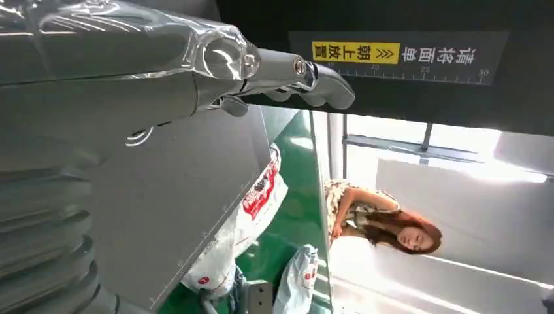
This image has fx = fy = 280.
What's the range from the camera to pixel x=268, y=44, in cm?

about 33 cm

